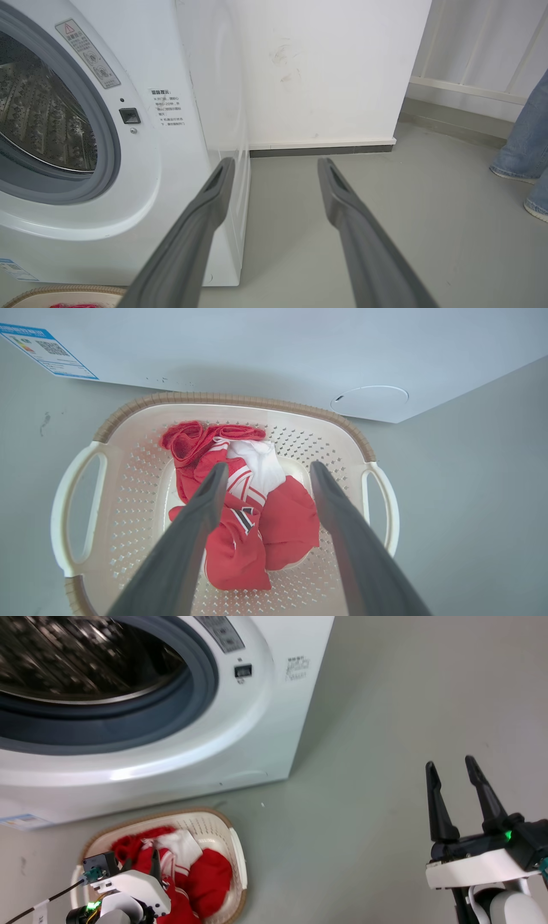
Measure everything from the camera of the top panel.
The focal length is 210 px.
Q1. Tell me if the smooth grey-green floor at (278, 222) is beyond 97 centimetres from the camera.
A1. no

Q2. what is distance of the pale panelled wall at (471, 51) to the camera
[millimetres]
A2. 1129 millimetres

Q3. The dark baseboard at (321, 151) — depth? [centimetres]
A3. 99.1 centimetres

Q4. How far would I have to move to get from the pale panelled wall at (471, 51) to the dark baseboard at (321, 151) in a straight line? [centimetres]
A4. 104.8 centimetres

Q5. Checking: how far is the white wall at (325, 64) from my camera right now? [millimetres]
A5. 782 millimetres

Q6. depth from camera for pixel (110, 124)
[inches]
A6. 11.5 inches

